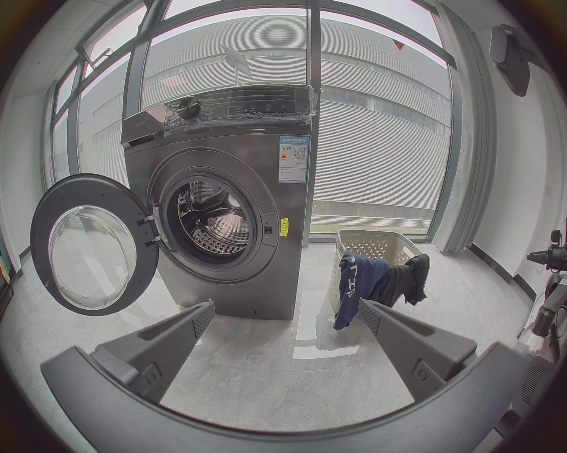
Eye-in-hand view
Of point [342, 338] and point [270, 96], which has the smaller depth?
Of point [270, 96] and point [342, 338], the one nearer the lens is point [270, 96].
Find out if point [383, 201] is farther than 500 mm from the camera
Reply YES or NO.
YES
What is the depth value of point [385, 270]?
From where the picture was taken, point [385, 270] is about 481 mm away.
Tell me which of point [311, 316] and point [352, 217] is more distant from the lens.
Between point [311, 316] and point [352, 217], the more distant from the lens is point [352, 217].
I want to know how far point [174, 240] is from the camera.
The camera depth at point [174, 240] is 461 mm.
